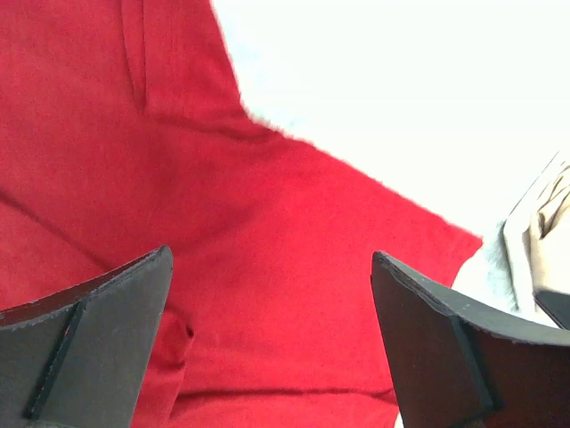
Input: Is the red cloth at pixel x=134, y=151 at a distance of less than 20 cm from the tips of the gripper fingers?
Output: Yes.
